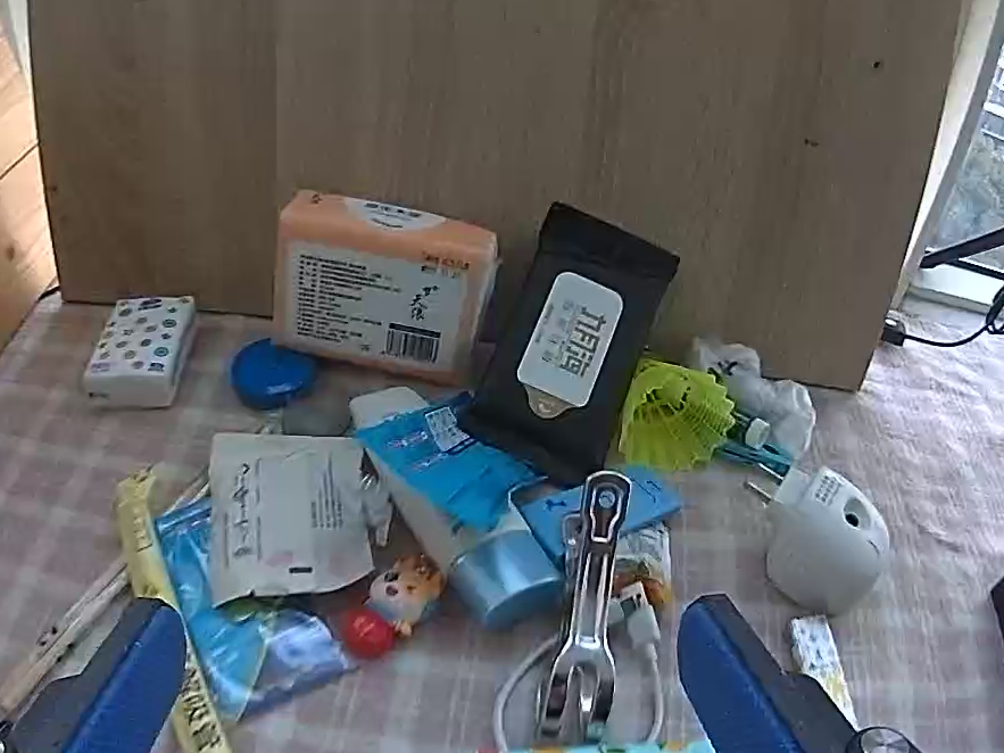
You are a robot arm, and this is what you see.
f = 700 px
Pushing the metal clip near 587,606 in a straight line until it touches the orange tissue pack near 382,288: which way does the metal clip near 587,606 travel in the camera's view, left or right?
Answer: Left
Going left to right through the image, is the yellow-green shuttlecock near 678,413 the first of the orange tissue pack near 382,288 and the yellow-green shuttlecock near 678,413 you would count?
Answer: No
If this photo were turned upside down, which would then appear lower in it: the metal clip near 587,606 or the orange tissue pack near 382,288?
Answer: The orange tissue pack
